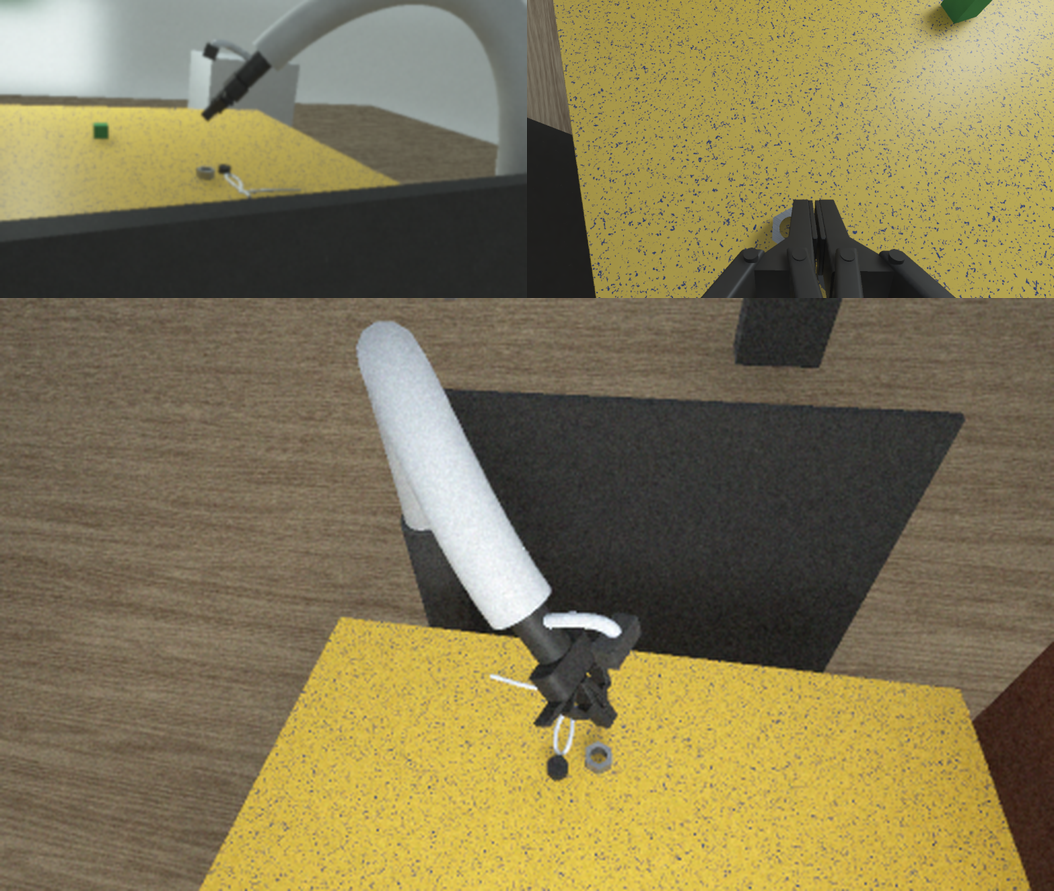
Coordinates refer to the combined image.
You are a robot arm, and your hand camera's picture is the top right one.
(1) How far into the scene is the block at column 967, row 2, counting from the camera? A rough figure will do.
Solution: 10 in
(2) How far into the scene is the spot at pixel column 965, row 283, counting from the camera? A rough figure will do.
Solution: 8 in
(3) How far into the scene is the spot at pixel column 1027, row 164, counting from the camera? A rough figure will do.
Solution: 9 in
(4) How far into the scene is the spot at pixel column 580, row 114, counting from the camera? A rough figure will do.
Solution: 10 in
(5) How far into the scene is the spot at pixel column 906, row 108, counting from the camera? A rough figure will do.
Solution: 10 in
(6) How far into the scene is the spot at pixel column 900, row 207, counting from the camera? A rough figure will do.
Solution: 9 in
